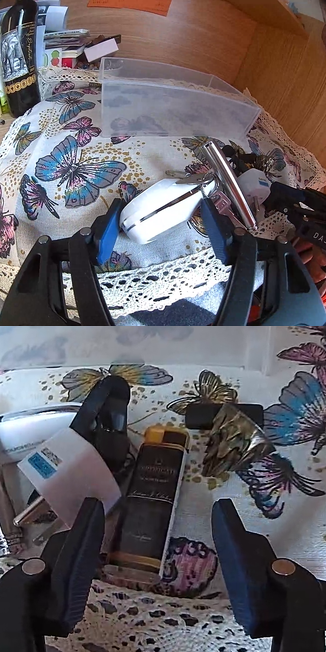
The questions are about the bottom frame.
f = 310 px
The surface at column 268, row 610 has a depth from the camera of 7.0 centimeters.
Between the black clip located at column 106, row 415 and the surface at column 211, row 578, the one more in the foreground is the surface at column 211, row 578.
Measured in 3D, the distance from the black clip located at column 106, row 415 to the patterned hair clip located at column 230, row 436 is 6.1 centimeters.
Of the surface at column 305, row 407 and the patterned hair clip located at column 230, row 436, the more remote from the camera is the surface at column 305, row 407.
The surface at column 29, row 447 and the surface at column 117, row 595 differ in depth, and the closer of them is the surface at column 117, row 595.
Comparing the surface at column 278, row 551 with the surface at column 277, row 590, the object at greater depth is the surface at column 278, row 551.
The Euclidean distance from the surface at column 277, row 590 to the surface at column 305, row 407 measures 13.0 centimeters.
